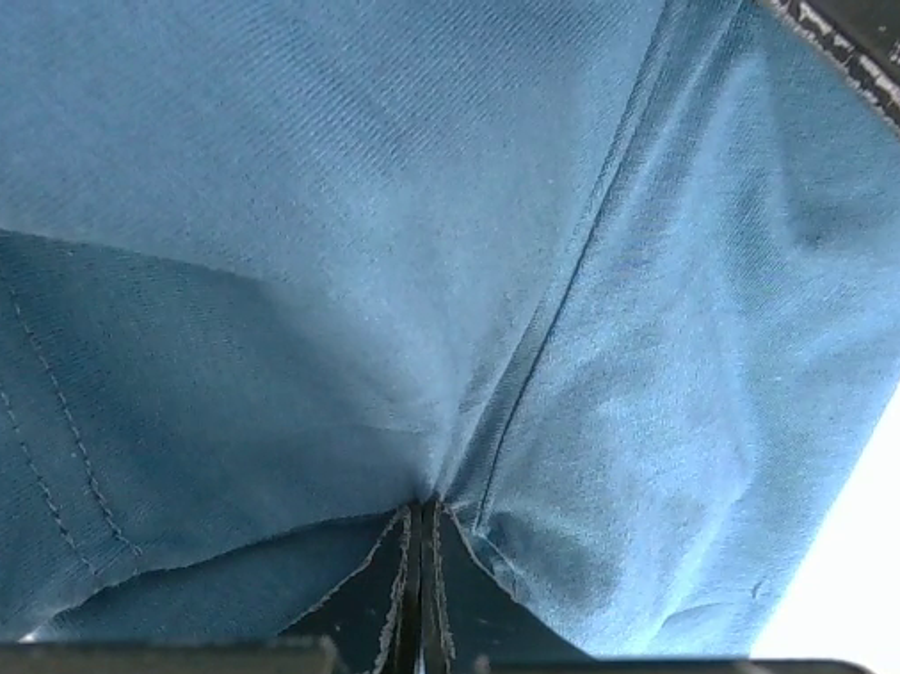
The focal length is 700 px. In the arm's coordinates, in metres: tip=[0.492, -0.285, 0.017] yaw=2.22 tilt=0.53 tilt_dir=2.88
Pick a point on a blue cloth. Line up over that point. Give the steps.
Blue cloth: at (223, 280)
Going straight down, the gripper lands at: (420, 516)
Offset right in the image ≈ -0.034 m
Offset up in the image ≈ 0.058 m
Image right, in the arm's axes = (cos(yaw), sin(yaw)) = (cos(2.22), sin(2.22)) = (-0.605, 0.797)
Image up, in the arm's axes = (-sin(yaw), cos(yaw)) = (-0.797, -0.605)
Move = offset right × image right + offset up × image up = -0.034 × (-0.605, 0.797) + 0.058 × (-0.797, -0.605) = (-0.026, -0.062) m
Goal = tip + move = (0.492, -0.285) + (-0.026, -0.062) = (0.466, -0.347) m
Length of the move = √((-0.026)² + (-0.062)²) = 0.067 m
Lined up before the move (within 0.02 m)? 0.067 ≥ 0.02, so no
